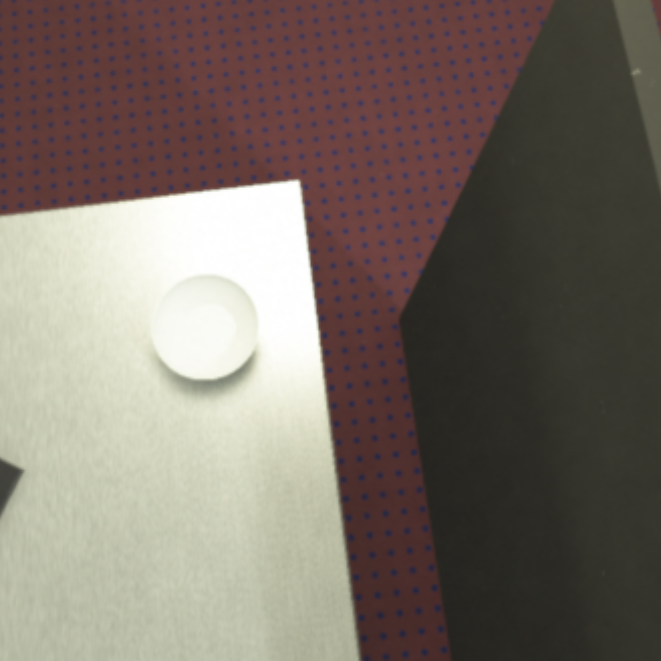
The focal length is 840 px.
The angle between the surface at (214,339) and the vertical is 90°.
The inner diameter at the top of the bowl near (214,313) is 0.090 m.
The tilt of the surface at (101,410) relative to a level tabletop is 0°.
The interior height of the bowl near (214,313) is 0.025 m.
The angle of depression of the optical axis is 79°.
